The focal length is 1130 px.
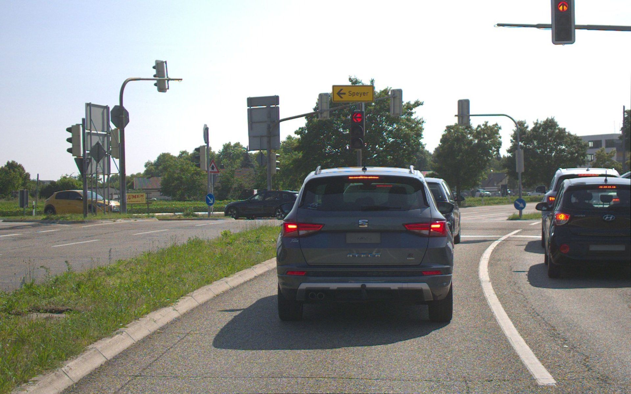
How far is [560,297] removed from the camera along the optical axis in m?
14.3

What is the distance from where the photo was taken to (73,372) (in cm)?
820

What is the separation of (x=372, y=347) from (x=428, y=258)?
1.23m

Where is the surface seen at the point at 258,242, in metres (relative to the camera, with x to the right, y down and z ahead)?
(-1.11, 0.99, 22.54)

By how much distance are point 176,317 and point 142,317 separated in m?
0.72

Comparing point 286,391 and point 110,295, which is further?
point 110,295

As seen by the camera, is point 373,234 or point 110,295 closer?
point 373,234

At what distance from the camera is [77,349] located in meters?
8.73

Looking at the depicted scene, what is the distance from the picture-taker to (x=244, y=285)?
50.5 feet

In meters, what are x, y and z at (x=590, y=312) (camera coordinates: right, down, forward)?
(3.11, 1.33, 12.66)

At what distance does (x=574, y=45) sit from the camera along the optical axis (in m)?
31.3

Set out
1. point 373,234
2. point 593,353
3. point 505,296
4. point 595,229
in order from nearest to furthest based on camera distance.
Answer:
point 593,353
point 373,234
point 505,296
point 595,229

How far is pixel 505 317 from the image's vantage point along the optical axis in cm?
1202

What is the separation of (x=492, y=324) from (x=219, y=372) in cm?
372

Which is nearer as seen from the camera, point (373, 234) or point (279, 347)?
point (279, 347)

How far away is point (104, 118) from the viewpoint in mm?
42199

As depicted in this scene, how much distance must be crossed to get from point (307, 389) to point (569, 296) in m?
7.11

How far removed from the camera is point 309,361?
9210mm

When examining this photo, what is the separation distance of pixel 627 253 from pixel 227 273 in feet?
18.5

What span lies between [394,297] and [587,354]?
6.74 ft

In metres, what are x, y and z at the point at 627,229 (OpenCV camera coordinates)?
(4.45, 0.51, 15.95)

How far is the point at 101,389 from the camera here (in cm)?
809

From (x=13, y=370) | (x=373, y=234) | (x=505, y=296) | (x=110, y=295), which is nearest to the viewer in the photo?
(x=13, y=370)
